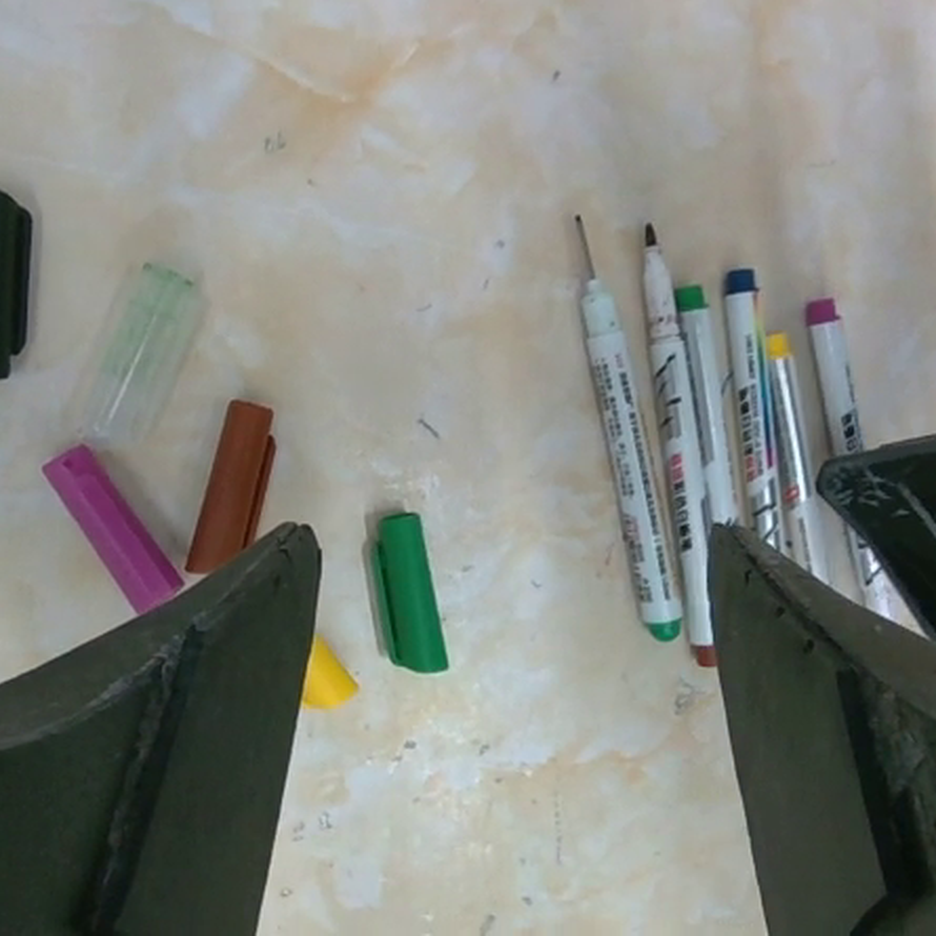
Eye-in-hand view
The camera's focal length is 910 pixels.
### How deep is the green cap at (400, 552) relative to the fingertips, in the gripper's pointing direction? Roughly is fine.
2 in.

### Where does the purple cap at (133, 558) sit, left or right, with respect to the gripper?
Left.

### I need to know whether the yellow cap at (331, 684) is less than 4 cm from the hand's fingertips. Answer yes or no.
No.

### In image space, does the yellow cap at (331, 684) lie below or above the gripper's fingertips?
Below.

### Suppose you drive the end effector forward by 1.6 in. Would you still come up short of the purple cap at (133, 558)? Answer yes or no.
No.

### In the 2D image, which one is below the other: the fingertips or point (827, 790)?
Point (827, 790).

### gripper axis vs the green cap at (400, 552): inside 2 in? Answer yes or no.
No.

